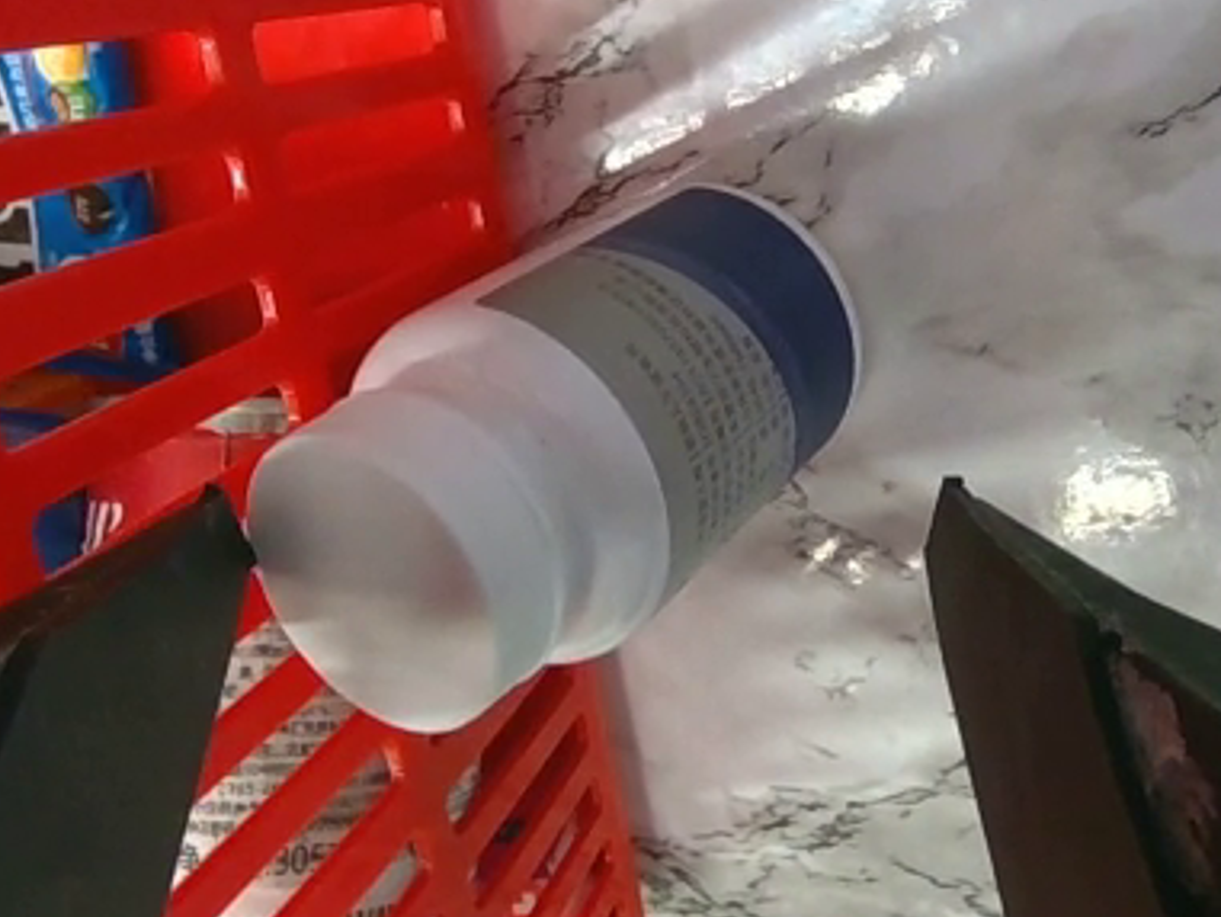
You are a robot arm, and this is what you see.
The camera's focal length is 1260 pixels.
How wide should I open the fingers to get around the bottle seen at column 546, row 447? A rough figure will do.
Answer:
approximately 5 centimeters
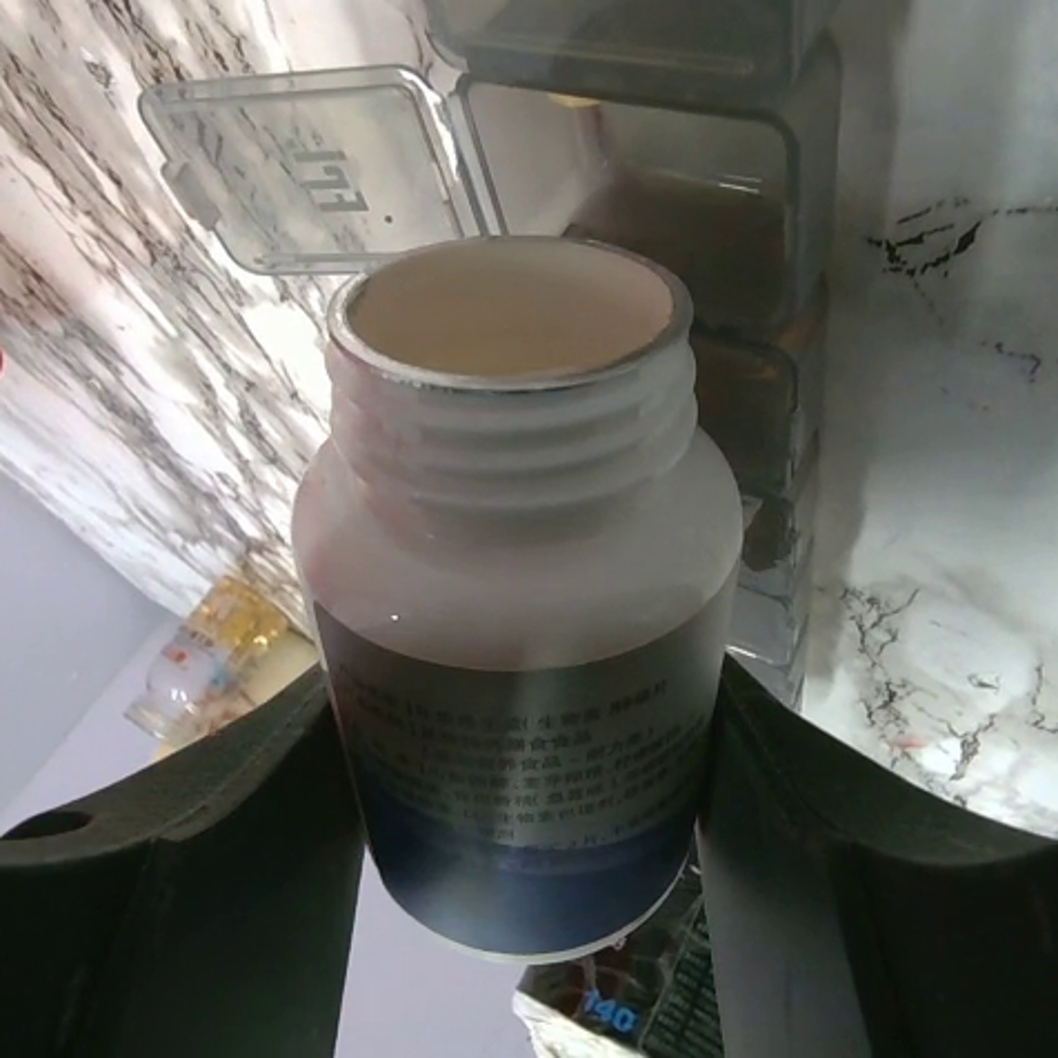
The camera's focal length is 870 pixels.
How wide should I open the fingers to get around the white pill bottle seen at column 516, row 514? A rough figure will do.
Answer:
approximately 4 centimeters
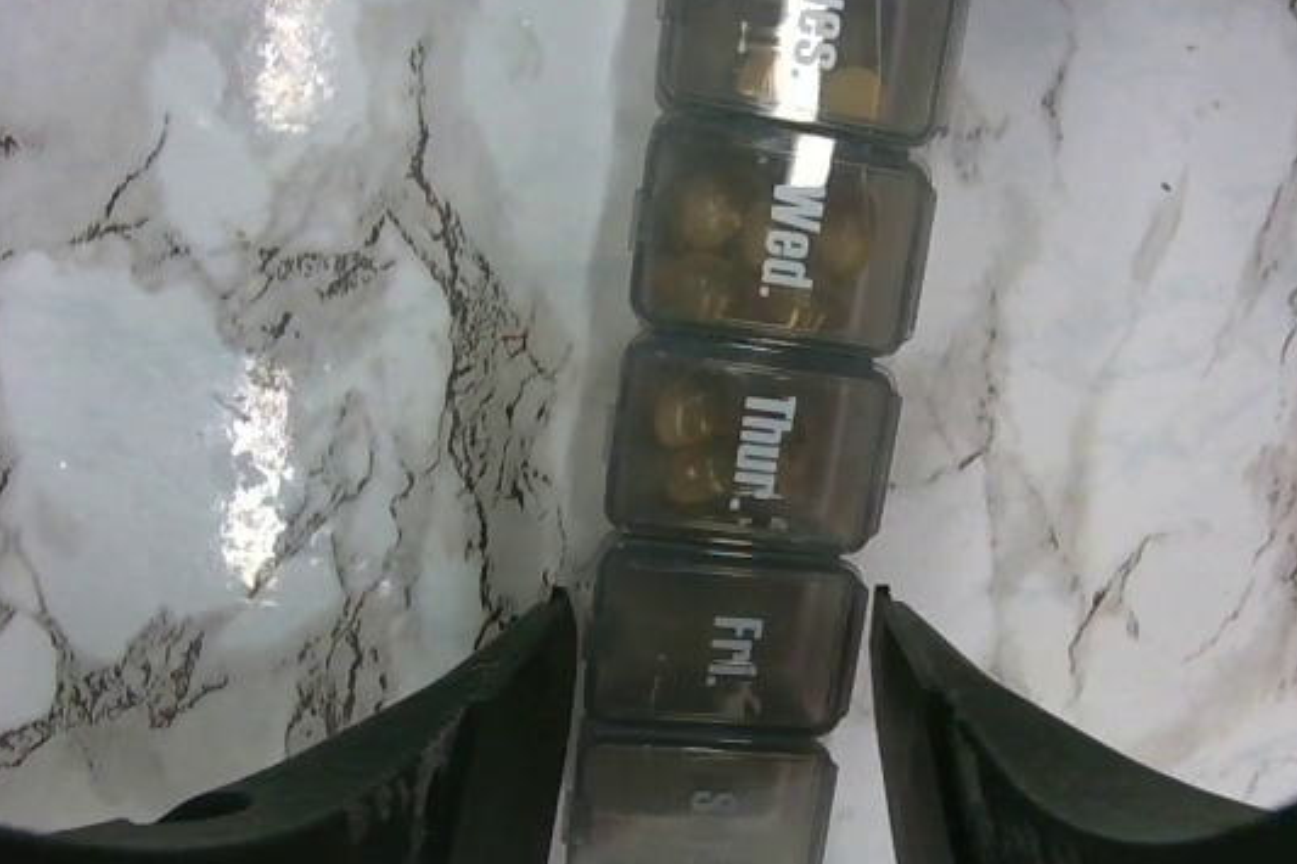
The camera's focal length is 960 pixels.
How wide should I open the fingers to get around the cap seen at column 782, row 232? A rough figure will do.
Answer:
approximately 3 centimeters
